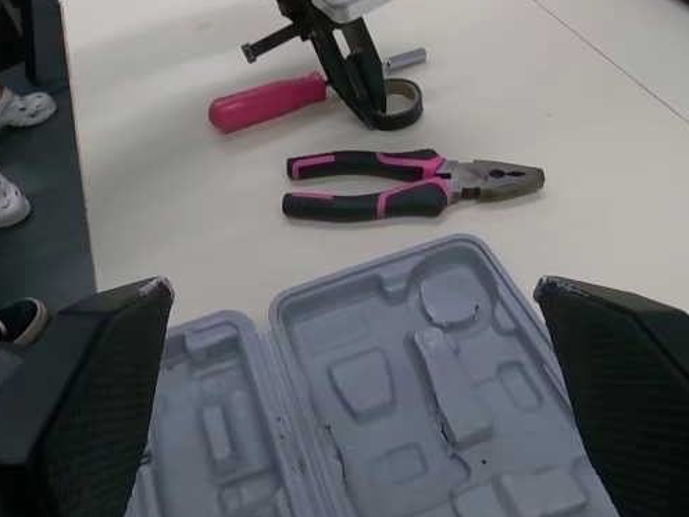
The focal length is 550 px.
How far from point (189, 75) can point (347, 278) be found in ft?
0.833

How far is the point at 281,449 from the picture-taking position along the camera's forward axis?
0.233 meters

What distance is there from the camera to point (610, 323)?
80 millimetres

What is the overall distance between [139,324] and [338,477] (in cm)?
16.9

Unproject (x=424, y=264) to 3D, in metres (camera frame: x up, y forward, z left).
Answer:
(-0.003, 0.293, -0.042)

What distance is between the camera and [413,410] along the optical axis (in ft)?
0.823

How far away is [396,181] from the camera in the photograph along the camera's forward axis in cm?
34.2

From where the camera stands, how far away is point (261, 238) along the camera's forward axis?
32.6 centimetres

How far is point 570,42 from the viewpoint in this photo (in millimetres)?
435

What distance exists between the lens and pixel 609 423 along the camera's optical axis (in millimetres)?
82

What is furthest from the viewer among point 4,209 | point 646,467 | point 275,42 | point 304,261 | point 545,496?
point 4,209

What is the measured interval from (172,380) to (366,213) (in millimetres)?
140

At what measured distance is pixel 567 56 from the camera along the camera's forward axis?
0.425m

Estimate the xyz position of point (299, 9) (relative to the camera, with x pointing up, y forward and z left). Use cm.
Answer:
(15.9, 34.1, 2.9)

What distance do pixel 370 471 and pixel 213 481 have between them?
6.9 cm

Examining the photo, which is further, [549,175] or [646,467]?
[549,175]

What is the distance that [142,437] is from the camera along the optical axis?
0.277ft

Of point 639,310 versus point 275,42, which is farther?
point 275,42

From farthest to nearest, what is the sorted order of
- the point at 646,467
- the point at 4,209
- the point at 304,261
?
the point at 4,209, the point at 304,261, the point at 646,467

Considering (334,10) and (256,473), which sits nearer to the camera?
(256,473)

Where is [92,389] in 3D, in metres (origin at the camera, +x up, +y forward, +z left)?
(-0.016, 0.066, 0.031)

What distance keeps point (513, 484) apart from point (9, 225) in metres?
1.347

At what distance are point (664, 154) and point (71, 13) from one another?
53.3 cm
